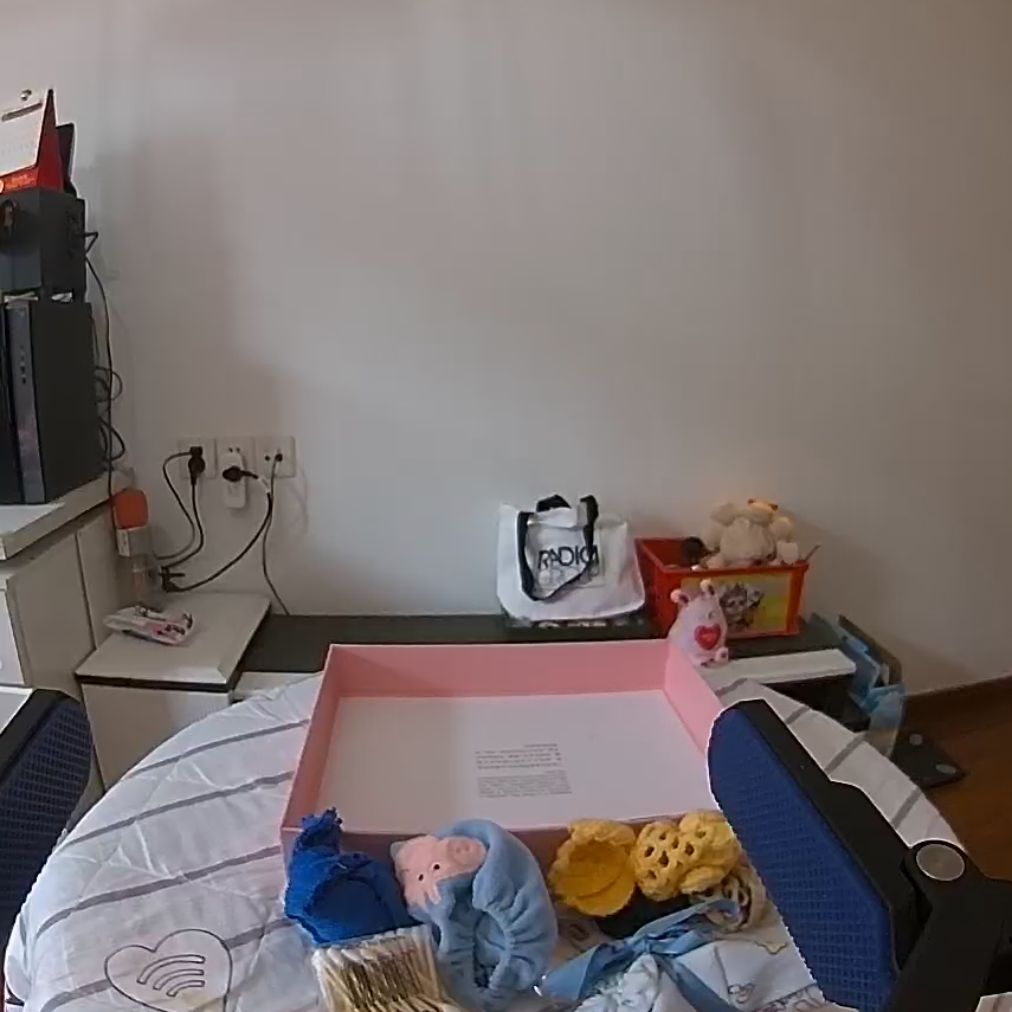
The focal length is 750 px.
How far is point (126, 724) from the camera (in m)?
1.264
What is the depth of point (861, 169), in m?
1.291
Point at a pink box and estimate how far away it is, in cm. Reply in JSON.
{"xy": [537, 739], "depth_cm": 46.2}
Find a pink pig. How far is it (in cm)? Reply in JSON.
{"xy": [426, 862], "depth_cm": 28.6}
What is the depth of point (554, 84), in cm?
129.9
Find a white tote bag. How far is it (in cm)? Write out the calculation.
Location: (563, 562)
Edge pixels: (498, 561), (635, 555)
Apparent span = sqrt((635 - 498)**2 + (561 - 555)**2) = 137 px
True span ~ 25.3 cm
Distance = focal length * true span / apparent span = 750 * 25.3 / 137 = 138.5 cm
